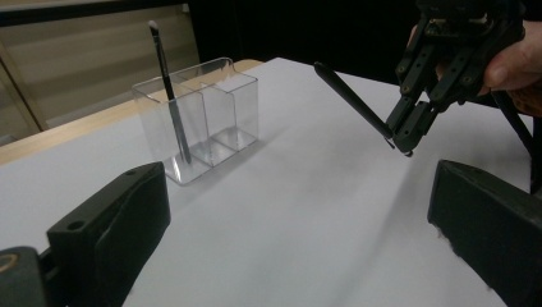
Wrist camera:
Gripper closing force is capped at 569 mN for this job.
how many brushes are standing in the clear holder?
There is one brush in it.
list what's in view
clear compartment holder, brush, dark stick-like item, black grippers, hand, white tabletop
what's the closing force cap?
The closing force cap is 569 mN.
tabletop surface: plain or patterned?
plain white
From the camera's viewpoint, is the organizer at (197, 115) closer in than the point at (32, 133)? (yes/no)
Yes
